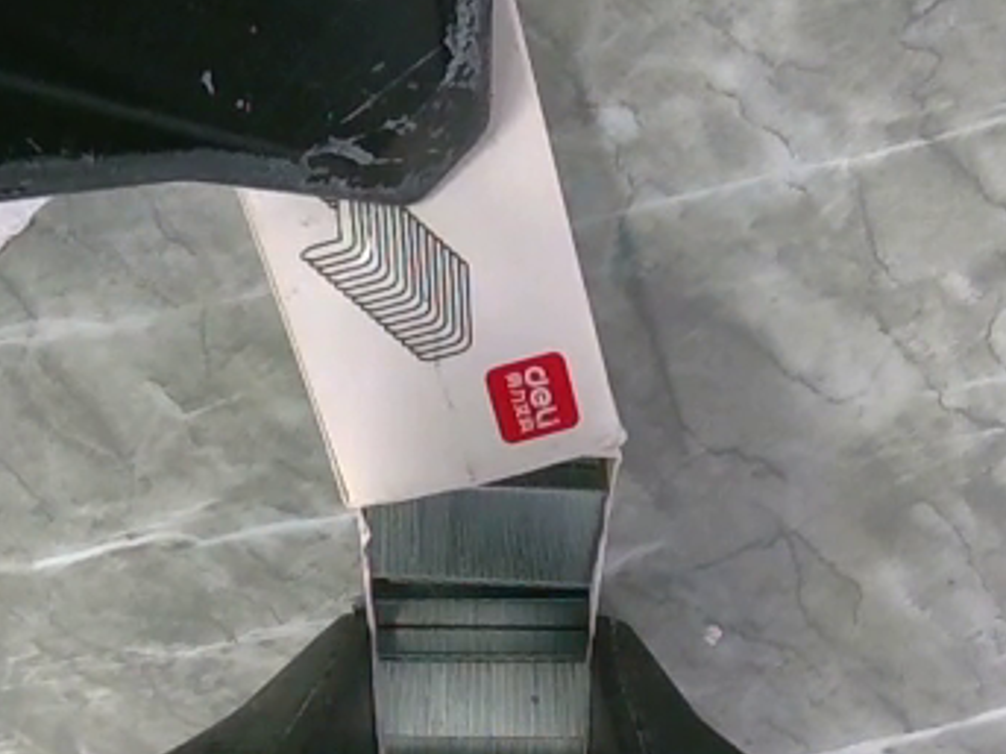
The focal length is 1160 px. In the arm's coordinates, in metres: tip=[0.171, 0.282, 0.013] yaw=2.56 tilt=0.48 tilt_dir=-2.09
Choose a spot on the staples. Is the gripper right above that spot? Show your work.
Staples: pixel (479, 555)
Spot straight below the gripper: (481, 646)
Gap right in the image ≈ 0.001 m
Gap up in the image ≈ 0.019 m
Image right, in the arm's axes = (cos(yaw), sin(yaw)) = (cos(2.56), sin(2.56)) = (-0.836, 0.549)
Image up, in the arm's axes = (-sin(yaw), cos(yaw)) = (-0.549, -0.836)
Move = gap right · image right + gap up · image up = 0.001 · (-0.836, 0.549) + 0.019 · (-0.549, -0.836) = (-0.011, -0.015) m
New position = tip + move = (0.171, 0.282) + (-0.011, -0.015) = (0.160, 0.267) m
Length of the move = √((-0.011)² + (-0.015)²) = 0.019 m
Lined up (within 0.02 m)? 0.019 < 0.02, so yes
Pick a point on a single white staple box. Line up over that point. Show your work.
Single white staple box: pixel (447, 318)
Spot straight below the gripper: (481, 646)
Gap right in the image ≈ -0.001 m
Gap up in the image ≈ 0.047 m
Image right, in the arm's axes = (cos(yaw), sin(yaw)) = (cos(2.56), sin(2.56)) = (-0.836, 0.549)
Image up, in the arm's axes = (-sin(yaw), cos(yaw)) = (-0.549, -0.836)
Move = gap right · image right + gap up · image up = -0.001 · (-0.836, 0.549) + 0.047 · (-0.549, -0.836) = (-0.025, -0.040) m
New position = tip + move = (0.171, 0.282) + (-0.025, -0.040) = (0.146, 0.242) m
Length of the move = √((-0.025)² + (-0.040)²) = 0.047 m
Lined up to begin with (within 0.02 m)? 0.047 ≥ 0.02, so no
